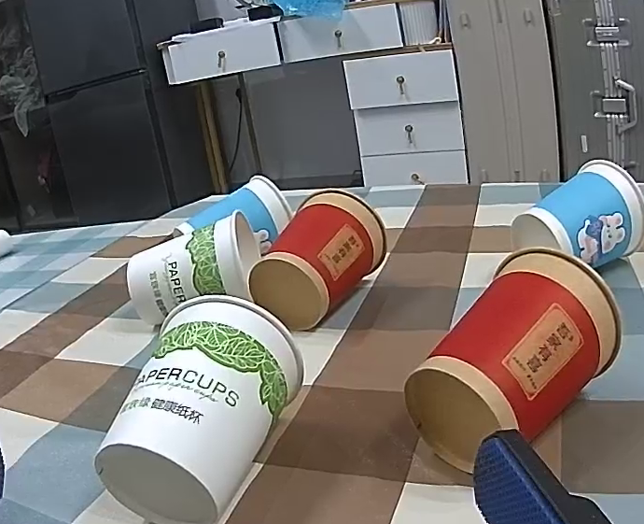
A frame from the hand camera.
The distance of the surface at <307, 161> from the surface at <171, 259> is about 218.4cm.
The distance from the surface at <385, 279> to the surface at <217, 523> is 26.4cm.
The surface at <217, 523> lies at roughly 22.6cm from the camera.
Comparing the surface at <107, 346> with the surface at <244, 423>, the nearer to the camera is the surface at <244, 423>.
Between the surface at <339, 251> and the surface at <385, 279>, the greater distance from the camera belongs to the surface at <385, 279>.
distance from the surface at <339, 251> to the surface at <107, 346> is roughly 17.8cm
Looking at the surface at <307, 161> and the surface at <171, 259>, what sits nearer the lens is the surface at <171, 259>.
